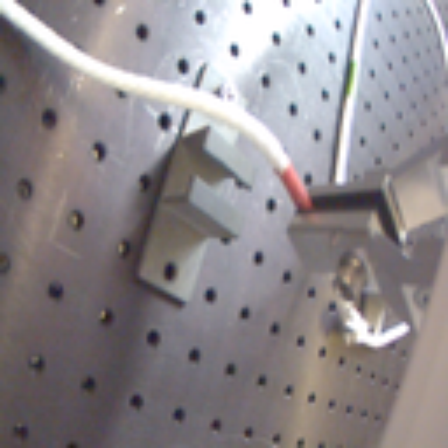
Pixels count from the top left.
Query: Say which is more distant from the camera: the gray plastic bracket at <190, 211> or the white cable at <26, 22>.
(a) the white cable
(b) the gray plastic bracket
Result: b
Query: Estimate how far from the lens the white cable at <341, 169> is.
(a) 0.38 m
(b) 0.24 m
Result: b
